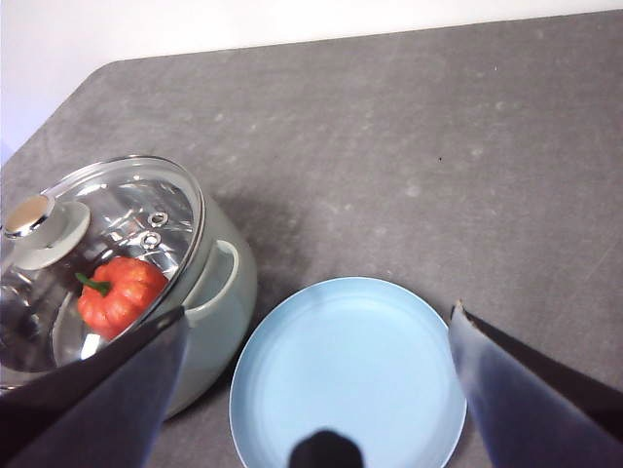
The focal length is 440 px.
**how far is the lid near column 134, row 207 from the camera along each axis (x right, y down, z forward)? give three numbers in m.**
[-0.195, -0.027, 0.465]

